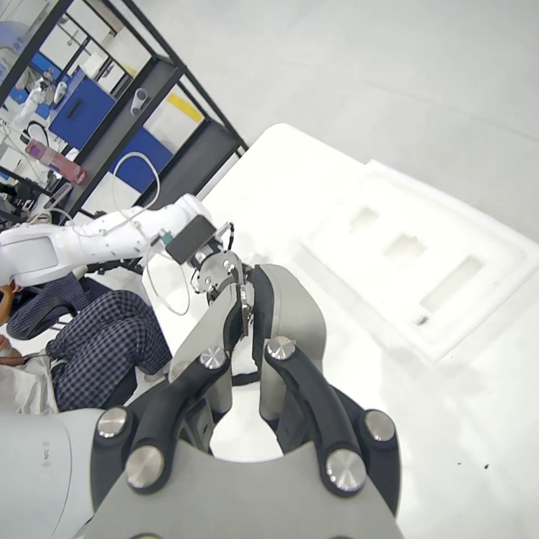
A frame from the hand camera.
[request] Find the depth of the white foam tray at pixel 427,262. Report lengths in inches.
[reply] approximately 15.4 in
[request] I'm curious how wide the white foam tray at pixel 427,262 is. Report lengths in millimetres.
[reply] approximately 291 mm
